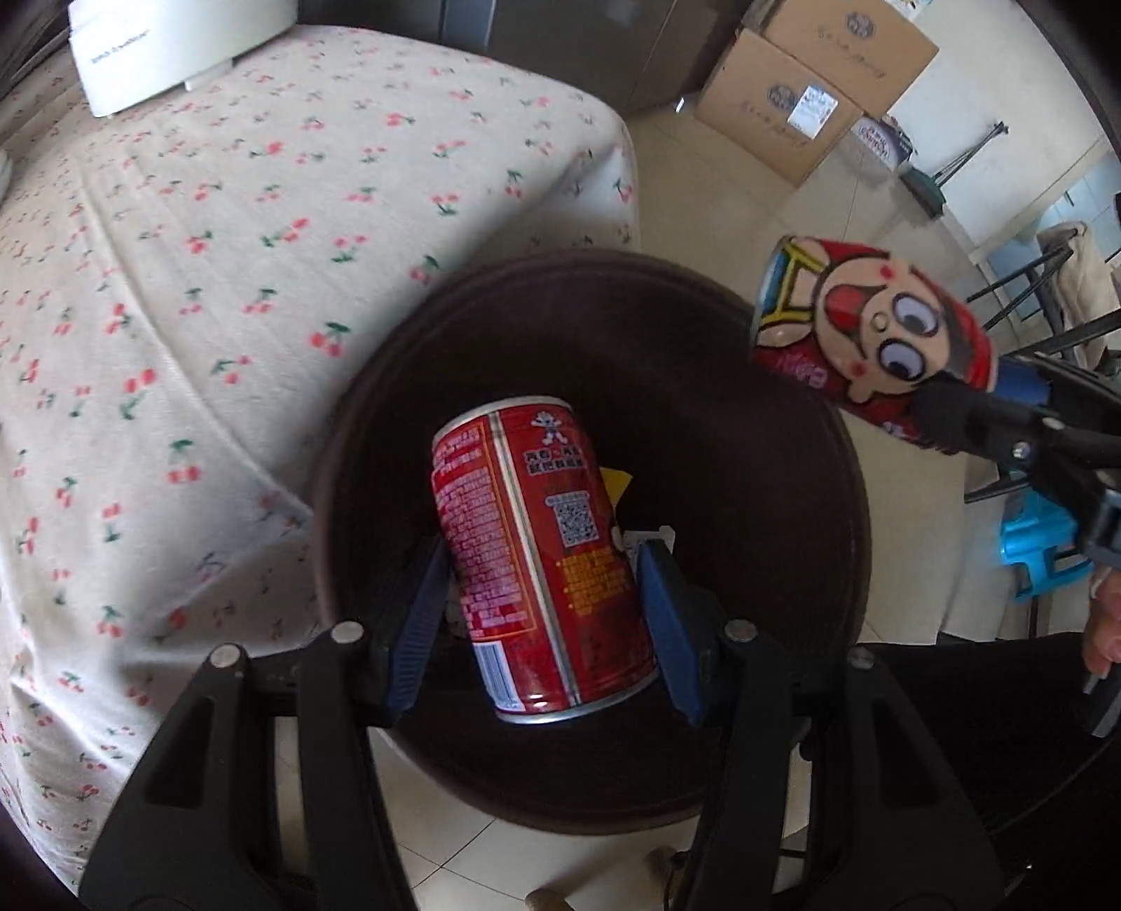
Give your best guess for how wide the dented can at (551,605) is. Answer: 4.4 cm.
How far from the camera would you say the dented can at (551,605) is? Answer: 9.7 cm.
